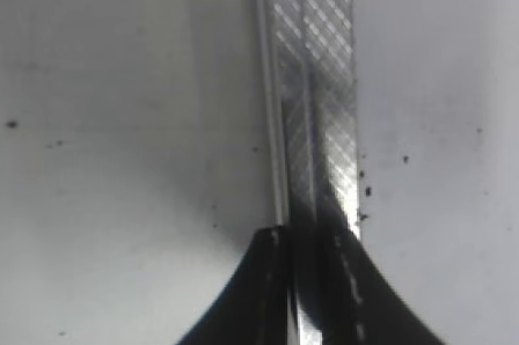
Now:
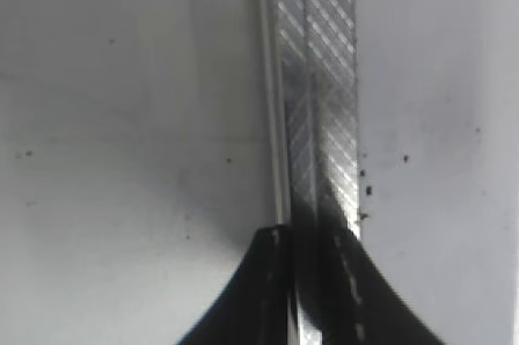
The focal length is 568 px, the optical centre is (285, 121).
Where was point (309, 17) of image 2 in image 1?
[306, 19]
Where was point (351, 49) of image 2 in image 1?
[349, 49]
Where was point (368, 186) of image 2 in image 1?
[368, 187]
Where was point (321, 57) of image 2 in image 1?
[319, 58]
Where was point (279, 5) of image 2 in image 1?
[275, 6]
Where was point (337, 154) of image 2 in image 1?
[336, 155]
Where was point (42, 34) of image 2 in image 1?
[39, 37]
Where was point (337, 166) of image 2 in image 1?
[336, 167]
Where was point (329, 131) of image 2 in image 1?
[327, 132]
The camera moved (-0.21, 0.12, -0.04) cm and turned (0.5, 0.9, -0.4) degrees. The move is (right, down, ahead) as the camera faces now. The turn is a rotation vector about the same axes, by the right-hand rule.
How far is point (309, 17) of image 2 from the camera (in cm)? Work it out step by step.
In image 1: (306, 19)
Lens distortion: small
Without the rotation = (306, 19) rotated by (-0.5, -0.9, 0.4) degrees = (298, 24)
Shift in x = 298 - 309 = -11 px
Pixels from centre = 298 - 285 = 13 px
Depth = (focal length * move right - pixels from centre * move ahead) / shift = (568 * (-0.21) - 13 * (-0.04)) / (-11) = (-119.28 - (-0.52)) / (-11) = -118.76 / (-11) = 10.8 cm
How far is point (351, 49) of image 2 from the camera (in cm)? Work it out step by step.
In image 1: (349, 49)
Lens distortion: small
Without the rotation = (349, 49) rotated by (-0.5, -0.9, 0.4) degrees = (340, 55)
Shift in x = 340 - 351 = -11 px
Pixels from centre = 340 - 285 = 55 px
Depth = (focal length * move right - pixels from centre * move ahead) / shift = (568 * (-0.21) - 55 * (-0.04)) / (-11) = (-119.28 - (-2.2)) / (-11) = -117.08 / (-11) = 10.6 cm
